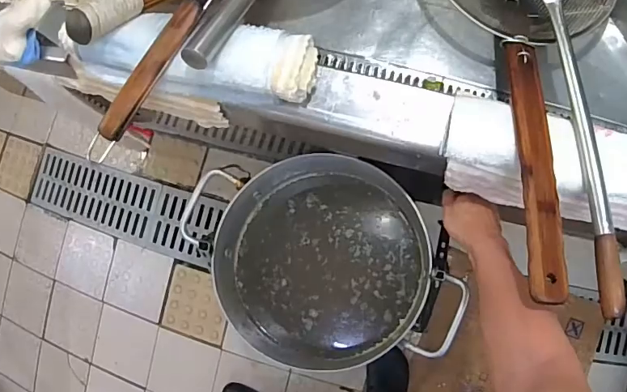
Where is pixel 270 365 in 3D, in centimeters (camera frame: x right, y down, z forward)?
(-12.7, 47.0, 132.4)

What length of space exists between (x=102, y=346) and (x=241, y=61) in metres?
1.200

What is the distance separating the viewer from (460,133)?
519 millimetres

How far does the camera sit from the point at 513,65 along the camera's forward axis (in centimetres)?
53.2

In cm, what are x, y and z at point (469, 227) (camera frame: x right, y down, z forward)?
(18.9, 4.0, 58.6)

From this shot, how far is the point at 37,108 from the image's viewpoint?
154.1cm

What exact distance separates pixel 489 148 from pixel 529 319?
0.190m

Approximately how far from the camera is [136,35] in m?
0.558

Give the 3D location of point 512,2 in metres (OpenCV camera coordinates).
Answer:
(0.261, -0.257, 0.587)

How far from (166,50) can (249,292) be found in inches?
16.70

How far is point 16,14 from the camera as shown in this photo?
59.0 centimetres

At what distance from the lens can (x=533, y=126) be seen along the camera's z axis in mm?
489

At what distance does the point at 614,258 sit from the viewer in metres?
0.450

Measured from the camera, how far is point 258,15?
2.310 ft

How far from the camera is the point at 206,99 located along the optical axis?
1.948ft
